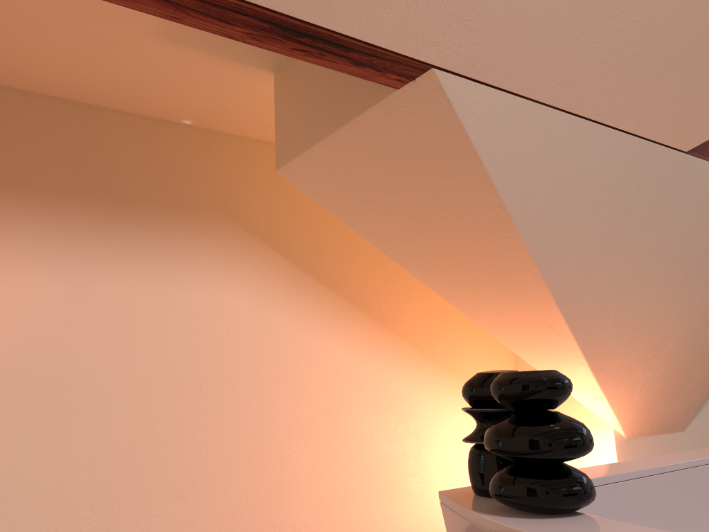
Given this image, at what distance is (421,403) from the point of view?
2.92 metres

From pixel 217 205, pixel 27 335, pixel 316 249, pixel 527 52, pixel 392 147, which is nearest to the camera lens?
pixel 527 52

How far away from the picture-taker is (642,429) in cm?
290

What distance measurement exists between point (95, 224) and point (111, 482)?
91 cm

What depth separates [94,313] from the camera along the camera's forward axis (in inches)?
85.4

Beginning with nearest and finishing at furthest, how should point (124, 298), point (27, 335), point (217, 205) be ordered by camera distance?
point (27, 335)
point (124, 298)
point (217, 205)

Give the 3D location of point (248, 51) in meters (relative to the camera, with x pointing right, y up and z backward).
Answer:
(-0.35, 0.78, -2.00)

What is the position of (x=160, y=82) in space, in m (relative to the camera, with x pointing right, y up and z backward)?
(-0.69, 0.74, -2.18)

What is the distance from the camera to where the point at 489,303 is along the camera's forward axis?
2248mm

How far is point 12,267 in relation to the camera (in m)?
2.05

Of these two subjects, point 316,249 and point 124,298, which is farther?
point 316,249

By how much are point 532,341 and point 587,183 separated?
0.74m

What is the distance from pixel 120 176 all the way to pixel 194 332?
25.7 inches

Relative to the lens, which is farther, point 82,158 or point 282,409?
point 282,409

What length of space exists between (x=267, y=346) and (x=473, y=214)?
1098mm

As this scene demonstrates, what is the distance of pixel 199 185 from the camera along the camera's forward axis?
249cm

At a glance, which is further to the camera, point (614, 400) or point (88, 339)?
point (614, 400)

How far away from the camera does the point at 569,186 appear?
1817 mm

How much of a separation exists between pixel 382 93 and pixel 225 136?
1.21 metres

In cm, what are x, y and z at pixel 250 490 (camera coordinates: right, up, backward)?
(-40, -78, -240)

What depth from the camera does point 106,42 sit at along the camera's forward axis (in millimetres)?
1921

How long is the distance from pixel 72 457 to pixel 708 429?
10.2ft

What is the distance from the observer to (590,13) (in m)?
1.44
